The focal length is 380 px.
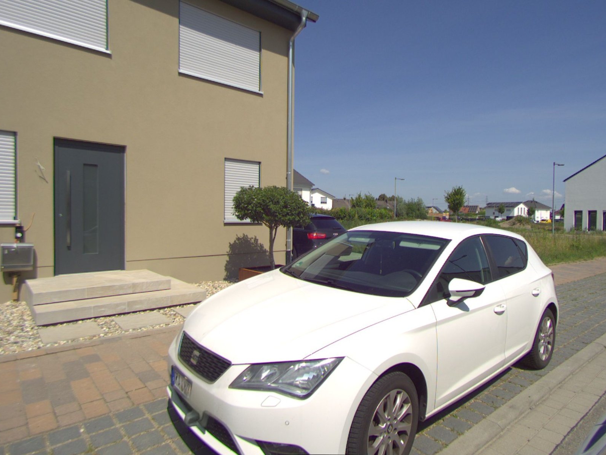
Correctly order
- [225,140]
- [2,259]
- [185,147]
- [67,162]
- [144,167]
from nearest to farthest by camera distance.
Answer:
[2,259] → [67,162] → [144,167] → [185,147] → [225,140]

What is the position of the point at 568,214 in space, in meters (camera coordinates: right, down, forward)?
(30.99, -1.51, 42.69)

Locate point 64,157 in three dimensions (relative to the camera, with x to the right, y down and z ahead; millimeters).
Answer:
(-3949, -1122, 6388)

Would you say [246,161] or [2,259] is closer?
[2,259]

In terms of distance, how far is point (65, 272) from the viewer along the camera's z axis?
255 inches

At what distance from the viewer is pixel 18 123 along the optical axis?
19.5 ft

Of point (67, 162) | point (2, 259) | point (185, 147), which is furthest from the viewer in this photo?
point (185, 147)

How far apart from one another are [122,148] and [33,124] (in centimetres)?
131

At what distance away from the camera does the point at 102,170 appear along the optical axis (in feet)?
22.2

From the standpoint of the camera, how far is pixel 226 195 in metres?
8.28

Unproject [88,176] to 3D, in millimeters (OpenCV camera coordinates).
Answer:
(-3722, -848, 6700)

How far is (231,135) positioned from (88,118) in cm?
273

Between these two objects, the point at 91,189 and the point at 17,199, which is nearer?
the point at 17,199

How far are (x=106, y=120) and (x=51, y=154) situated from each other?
103 centimetres

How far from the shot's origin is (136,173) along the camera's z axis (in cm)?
703

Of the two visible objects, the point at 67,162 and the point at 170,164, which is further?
the point at 170,164

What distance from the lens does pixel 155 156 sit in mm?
7223

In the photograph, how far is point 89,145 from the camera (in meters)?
6.61

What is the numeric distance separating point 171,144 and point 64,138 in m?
1.74

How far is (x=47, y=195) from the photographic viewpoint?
619cm

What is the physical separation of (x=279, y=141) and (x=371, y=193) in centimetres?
7123

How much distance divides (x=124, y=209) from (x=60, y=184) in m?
1.04

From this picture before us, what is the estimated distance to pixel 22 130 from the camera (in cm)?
597
